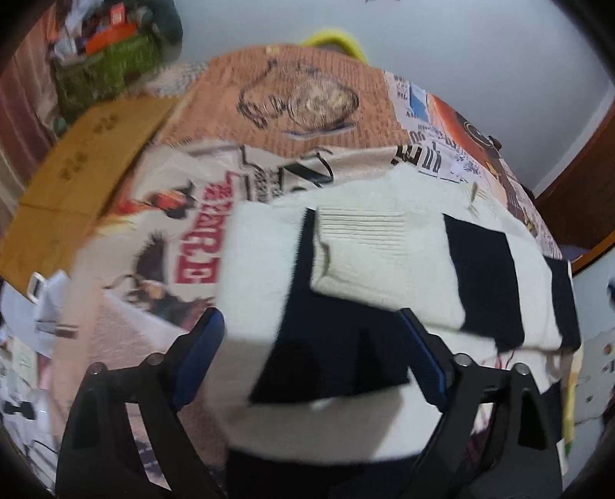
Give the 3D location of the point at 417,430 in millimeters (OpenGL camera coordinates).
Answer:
(76, -126, -112)

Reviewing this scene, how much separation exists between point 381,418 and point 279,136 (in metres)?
0.380

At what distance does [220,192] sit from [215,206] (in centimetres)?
2.3

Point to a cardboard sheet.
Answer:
[77,173]

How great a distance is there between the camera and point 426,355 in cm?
7.7

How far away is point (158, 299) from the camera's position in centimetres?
15.2

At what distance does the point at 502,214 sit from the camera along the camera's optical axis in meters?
0.235

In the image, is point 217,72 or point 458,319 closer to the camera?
point 458,319

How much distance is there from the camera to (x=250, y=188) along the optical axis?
0.260 metres

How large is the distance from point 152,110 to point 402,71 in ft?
4.059

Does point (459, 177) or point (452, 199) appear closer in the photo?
point (452, 199)

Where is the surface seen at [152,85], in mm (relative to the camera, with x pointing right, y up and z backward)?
(-461, 487, -464)

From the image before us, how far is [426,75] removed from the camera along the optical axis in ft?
3.065

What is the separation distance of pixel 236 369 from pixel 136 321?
88mm

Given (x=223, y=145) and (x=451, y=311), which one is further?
(x=223, y=145)

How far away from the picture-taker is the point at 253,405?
0.117 m

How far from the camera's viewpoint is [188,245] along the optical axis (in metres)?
0.183

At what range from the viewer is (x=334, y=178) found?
26.9 cm
